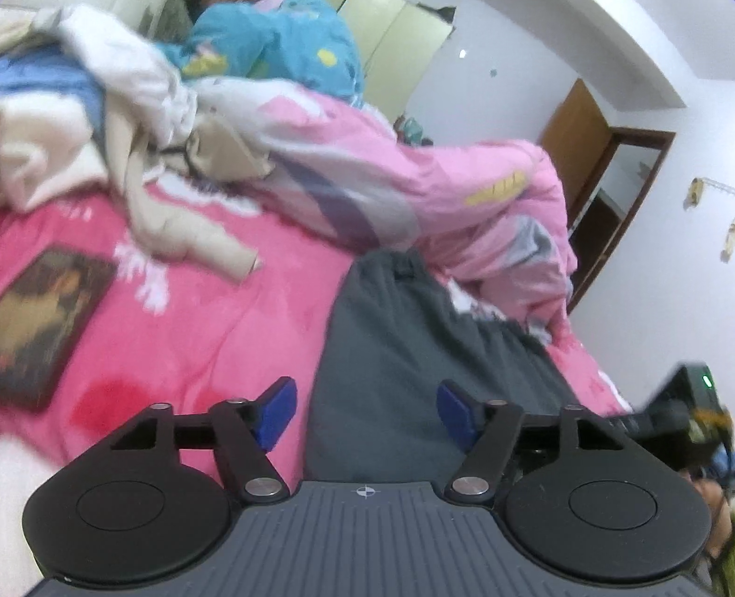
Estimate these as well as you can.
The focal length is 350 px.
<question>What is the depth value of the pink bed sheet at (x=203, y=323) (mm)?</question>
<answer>About 238 millimeters.</answer>
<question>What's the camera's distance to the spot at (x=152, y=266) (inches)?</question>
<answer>About 9.8 inches.</answer>
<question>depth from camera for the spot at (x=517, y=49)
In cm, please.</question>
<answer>About 203.6 centimeters.</answer>
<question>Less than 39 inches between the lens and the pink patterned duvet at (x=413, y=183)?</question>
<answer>Yes.</answer>
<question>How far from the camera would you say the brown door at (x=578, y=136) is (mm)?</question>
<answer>About 2095 millimeters.</answer>
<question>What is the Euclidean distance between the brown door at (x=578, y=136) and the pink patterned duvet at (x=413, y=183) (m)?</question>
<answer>About 2.445 meters.</answer>
